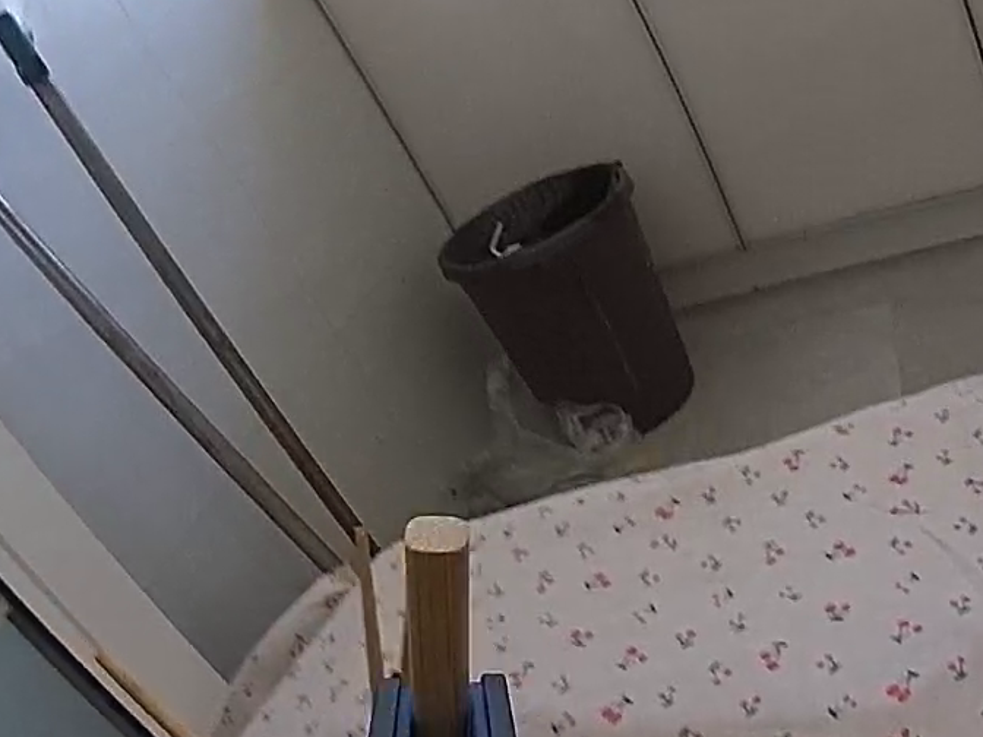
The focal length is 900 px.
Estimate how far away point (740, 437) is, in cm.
103.9
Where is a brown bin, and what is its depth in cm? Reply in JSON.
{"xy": [550, 263], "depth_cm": 99.1}
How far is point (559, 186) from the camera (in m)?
1.167
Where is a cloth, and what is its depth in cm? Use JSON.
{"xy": [925, 628], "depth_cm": 39.5}
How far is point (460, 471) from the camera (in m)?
1.220
